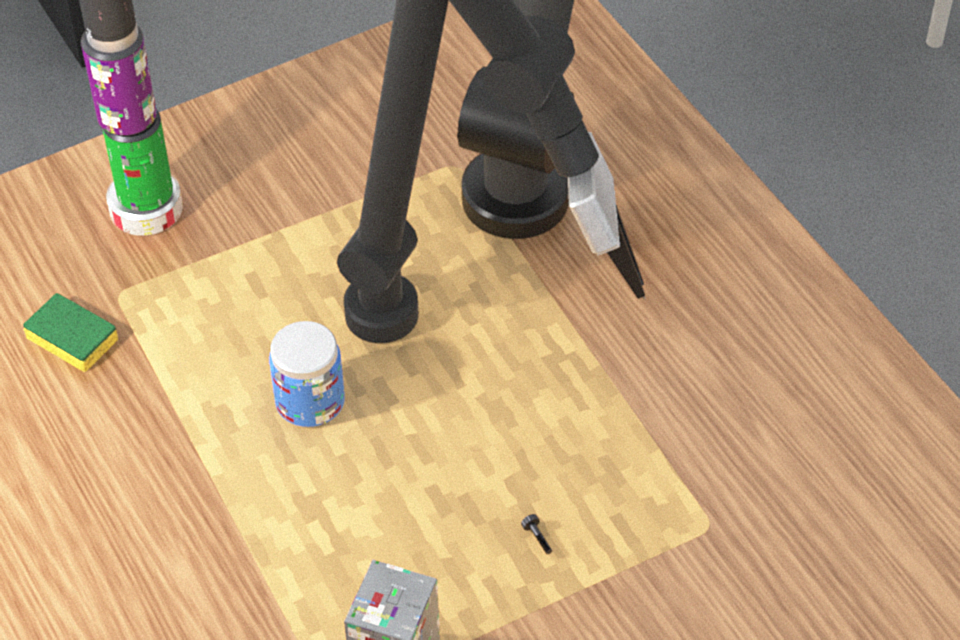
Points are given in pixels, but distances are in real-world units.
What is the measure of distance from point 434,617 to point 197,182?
2.335ft

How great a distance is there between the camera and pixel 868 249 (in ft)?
10.549

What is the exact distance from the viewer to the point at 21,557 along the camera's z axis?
2108mm

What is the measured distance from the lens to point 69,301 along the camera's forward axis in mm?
2291

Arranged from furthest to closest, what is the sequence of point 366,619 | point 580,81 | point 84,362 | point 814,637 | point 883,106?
point 883,106 → point 580,81 → point 84,362 → point 814,637 → point 366,619

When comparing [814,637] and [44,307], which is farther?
[44,307]

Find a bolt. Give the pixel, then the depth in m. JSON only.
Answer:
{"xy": [532, 526], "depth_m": 2.113}

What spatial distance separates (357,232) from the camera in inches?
86.82

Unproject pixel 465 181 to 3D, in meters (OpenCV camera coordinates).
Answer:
(-0.017, -0.161, 2.389)

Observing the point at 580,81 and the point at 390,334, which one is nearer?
the point at 390,334

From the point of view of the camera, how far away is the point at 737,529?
2.125 metres

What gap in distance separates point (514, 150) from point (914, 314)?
42.33 inches

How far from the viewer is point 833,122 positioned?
3391 millimetres

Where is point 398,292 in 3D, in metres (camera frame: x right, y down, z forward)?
(-0.090, -0.030, 2.254)

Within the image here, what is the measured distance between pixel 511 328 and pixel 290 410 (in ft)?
0.902

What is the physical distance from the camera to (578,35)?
8.511 ft

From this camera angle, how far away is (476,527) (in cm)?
212.8

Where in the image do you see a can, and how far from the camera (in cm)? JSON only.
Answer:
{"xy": [140, 167], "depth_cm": 230.1}

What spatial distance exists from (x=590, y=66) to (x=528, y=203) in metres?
0.277
